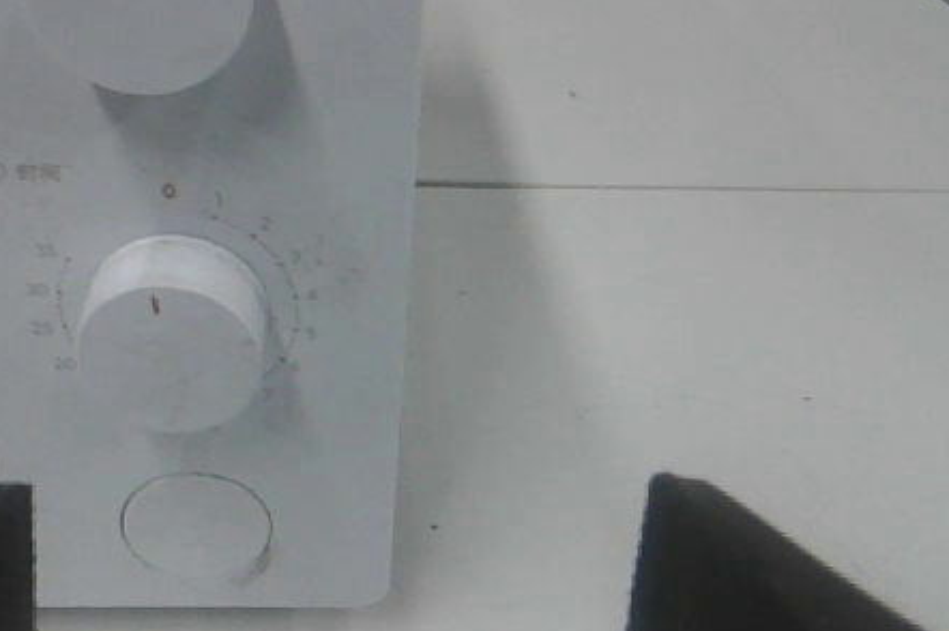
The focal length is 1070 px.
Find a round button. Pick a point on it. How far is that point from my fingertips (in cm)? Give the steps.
Where the fingertips would meet: pixel (336, 556), depth ≈ 12.0 cm
Round button: pixel (194, 524), depth ≈ 25.5 cm
Forward = object depth - fingertip depth = 25.5 - 12.0 = 13.5 cm
Right of the fingertips ≈ -3.3 cm
Down from the fingertips ≈ 2.7 cm
Distance = √(forward² + right² + down²) = √(13.5² + (-3.3)² + 2.7²) = 14.2 cm
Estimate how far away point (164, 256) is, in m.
0.206
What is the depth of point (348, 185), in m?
0.205
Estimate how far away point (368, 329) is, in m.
0.224
